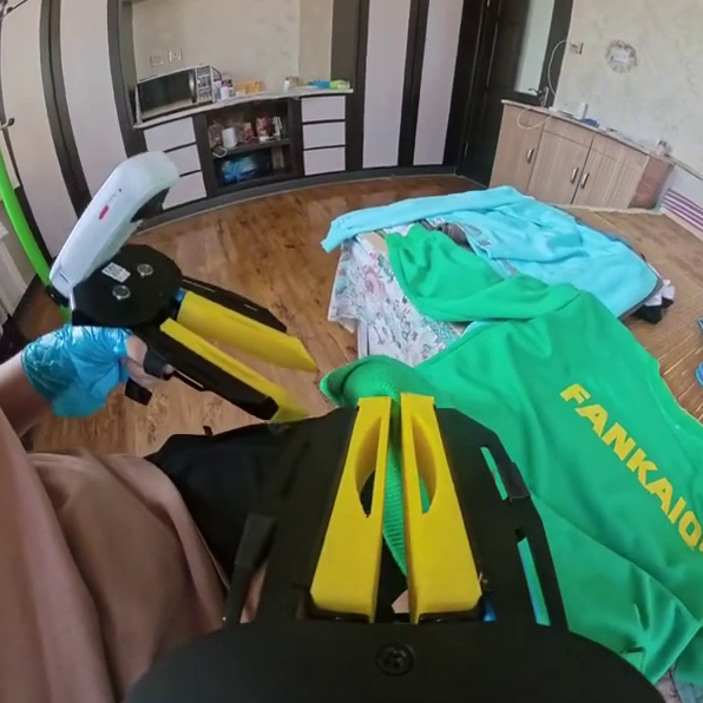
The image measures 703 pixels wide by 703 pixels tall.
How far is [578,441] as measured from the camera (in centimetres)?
36.1

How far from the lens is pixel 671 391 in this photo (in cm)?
43.1

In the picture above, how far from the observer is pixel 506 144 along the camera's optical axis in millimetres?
2122

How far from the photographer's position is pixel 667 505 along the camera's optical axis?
27.7cm

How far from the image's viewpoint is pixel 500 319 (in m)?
0.473

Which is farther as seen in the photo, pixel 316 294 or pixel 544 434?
pixel 316 294

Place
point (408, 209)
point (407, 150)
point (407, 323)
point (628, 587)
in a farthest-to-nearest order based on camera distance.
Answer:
point (407, 150) > point (408, 209) > point (407, 323) > point (628, 587)

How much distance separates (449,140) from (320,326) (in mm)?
2863

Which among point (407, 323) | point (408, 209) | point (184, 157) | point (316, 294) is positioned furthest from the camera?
point (184, 157)

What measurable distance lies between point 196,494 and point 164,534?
5.6 centimetres

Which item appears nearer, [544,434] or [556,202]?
[544,434]

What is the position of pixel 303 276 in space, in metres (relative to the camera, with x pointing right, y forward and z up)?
(-0.264, 1.792, 0.412)

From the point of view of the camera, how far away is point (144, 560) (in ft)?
0.514

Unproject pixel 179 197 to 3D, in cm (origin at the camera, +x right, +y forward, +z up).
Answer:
(-150.2, 254.7, 135.8)

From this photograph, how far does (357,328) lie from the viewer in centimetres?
117.1

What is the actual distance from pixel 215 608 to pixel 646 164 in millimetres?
2375

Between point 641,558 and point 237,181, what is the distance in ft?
11.117

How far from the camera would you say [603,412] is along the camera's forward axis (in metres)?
0.392

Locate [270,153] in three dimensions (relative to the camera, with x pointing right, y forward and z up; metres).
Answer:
(-0.777, 2.762, 1.826)

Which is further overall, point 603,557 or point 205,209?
point 205,209

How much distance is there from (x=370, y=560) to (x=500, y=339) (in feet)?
1.453

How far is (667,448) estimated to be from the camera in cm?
33.7

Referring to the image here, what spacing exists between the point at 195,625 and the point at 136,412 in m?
1.312
